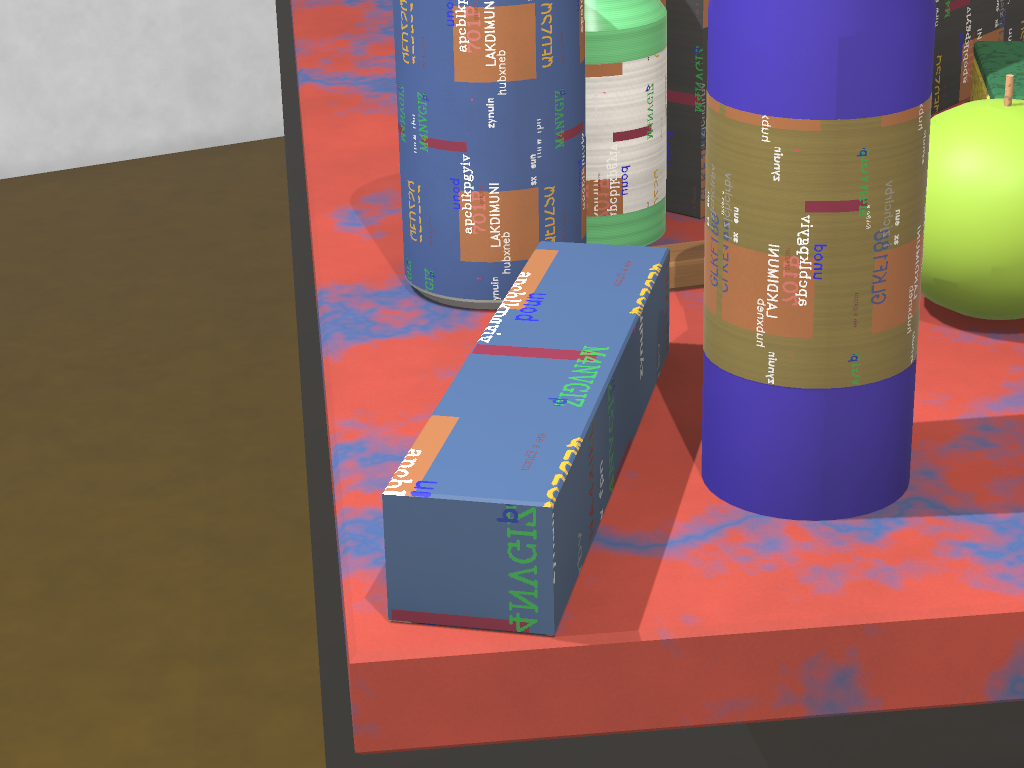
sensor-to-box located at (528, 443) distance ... 0.554 m.
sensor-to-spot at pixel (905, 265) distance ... 0.572 m.
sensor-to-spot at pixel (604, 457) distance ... 0.592 m.
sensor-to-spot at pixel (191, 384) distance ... 3.107 m.
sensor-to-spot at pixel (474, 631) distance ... 0.539 m.
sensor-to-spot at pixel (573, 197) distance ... 0.743 m.
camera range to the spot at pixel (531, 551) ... 0.527 m.
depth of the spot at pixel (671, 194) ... 0.837 m.
